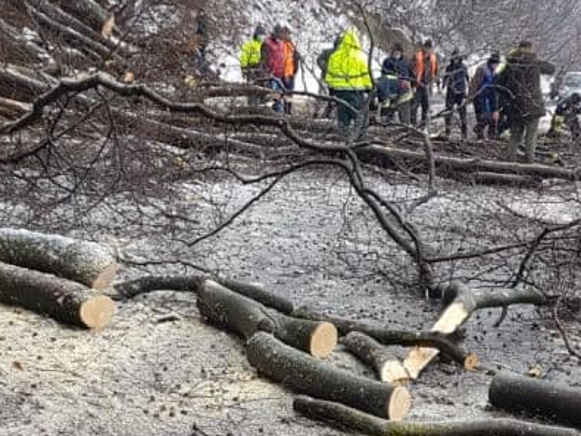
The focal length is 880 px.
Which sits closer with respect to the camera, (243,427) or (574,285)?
(243,427)

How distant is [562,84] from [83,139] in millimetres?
15401

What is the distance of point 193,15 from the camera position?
15.4m

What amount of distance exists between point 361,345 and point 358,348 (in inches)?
0.9

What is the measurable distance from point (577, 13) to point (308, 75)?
26.8ft

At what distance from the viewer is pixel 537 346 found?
5.78m

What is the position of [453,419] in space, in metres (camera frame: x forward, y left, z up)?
(4.26, -0.79, -0.97)

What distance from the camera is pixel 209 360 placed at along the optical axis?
4.77m

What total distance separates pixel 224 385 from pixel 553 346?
244 cm

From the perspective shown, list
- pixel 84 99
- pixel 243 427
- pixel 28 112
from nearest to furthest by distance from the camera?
pixel 243 427, pixel 28 112, pixel 84 99

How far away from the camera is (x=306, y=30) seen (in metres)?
21.7

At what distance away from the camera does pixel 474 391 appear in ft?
16.0

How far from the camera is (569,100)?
556 inches

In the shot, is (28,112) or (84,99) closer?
(28,112)

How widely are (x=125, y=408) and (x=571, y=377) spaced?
268 cm

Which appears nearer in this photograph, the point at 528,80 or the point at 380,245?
the point at 380,245

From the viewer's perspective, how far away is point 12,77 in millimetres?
6887

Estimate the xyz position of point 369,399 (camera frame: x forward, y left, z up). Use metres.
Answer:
(4.09, -0.37, -0.84)

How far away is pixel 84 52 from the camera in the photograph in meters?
9.52

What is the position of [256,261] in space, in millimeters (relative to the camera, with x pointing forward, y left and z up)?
(7037, 262, -341)

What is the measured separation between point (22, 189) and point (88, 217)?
605 millimetres

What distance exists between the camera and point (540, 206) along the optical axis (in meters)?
9.17

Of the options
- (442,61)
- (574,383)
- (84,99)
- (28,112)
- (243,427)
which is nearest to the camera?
(243,427)
